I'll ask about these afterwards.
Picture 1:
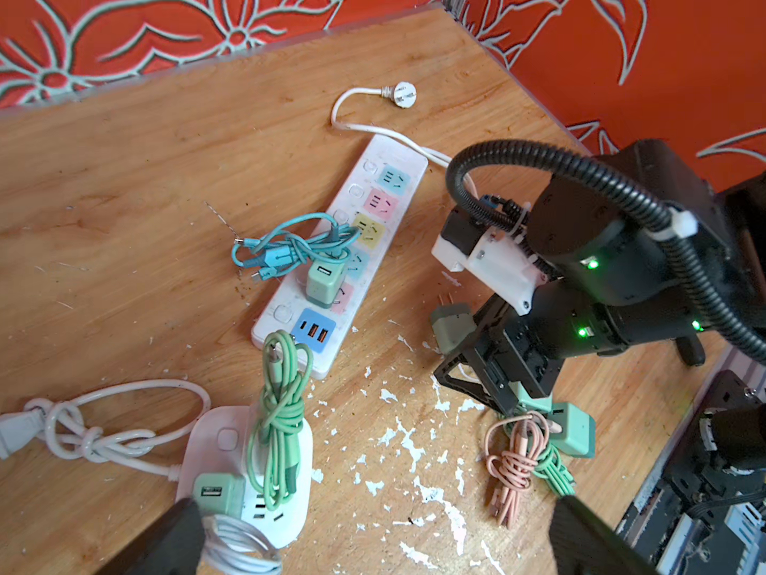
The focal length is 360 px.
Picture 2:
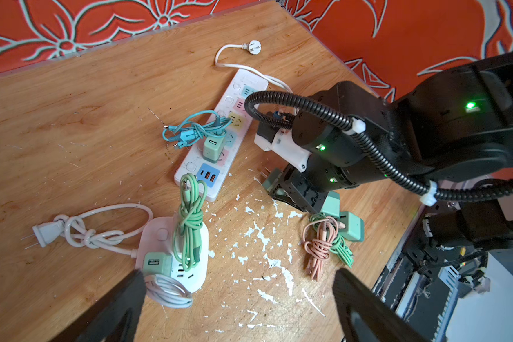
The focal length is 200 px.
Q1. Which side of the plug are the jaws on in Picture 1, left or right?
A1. right

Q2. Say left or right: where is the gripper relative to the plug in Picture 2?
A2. right

